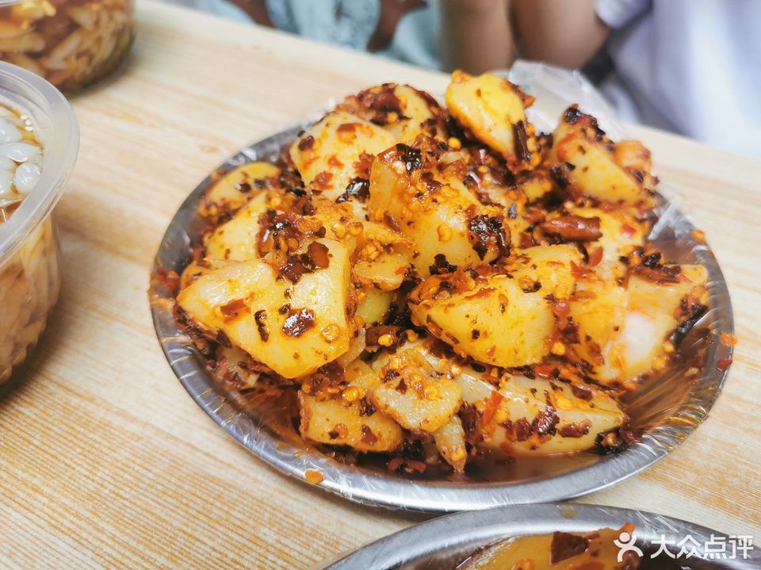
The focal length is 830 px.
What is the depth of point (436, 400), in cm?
24.8
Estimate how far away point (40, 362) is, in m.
0.306
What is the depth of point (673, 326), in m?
0.277
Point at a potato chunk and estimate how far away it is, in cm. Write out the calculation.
Position in the image: (277, 311)
Opposite edges: (177, 300), (350, 322)
Size in pixels = sqrt((350 - 177)^2 + (322 - 300)^2) = 174 px
Actual size: about 5.2 cm
Depth = focal length * actual size / size in pixels = 830 * 5.2 / 174 = 24.8 cm
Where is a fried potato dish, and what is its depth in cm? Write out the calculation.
Position in the image: (441, 278)
Opposite edges: (163, 274), (706, 294)
Size in pixels = sqrt((706 - 163)^2 + (294 - 274)^2) = 543 px
Actual size: about 17.6 cm
Depth = focal length * actual size / size in pixels = 830 * 17.6 / 543 = 26.9 cm
